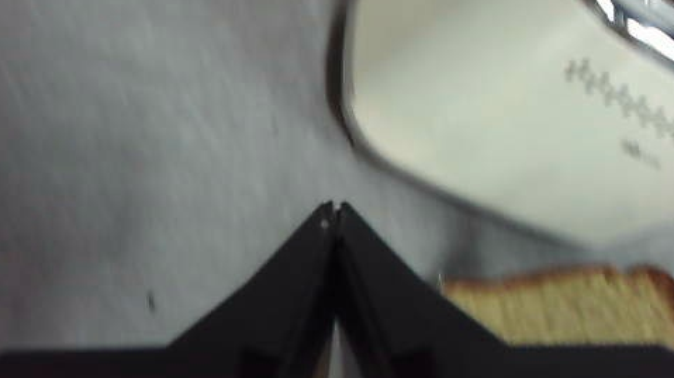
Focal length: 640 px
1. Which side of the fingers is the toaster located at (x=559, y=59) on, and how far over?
Right by 9.9 centimeters
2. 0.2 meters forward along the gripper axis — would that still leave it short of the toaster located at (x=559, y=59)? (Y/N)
N
